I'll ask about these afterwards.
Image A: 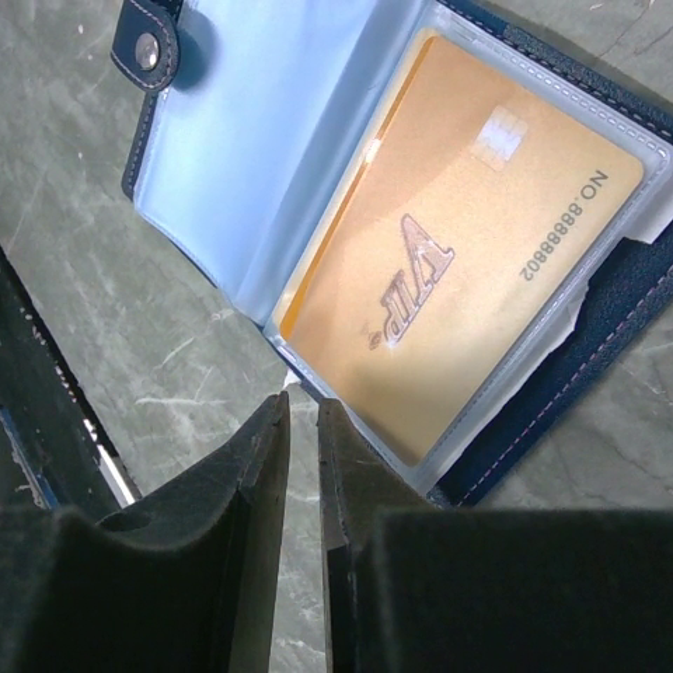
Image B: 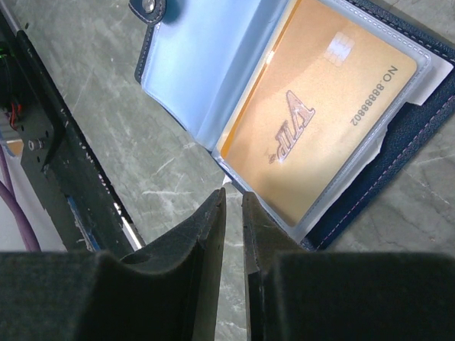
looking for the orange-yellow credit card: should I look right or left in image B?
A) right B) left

A

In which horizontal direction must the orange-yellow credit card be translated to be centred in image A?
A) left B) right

A

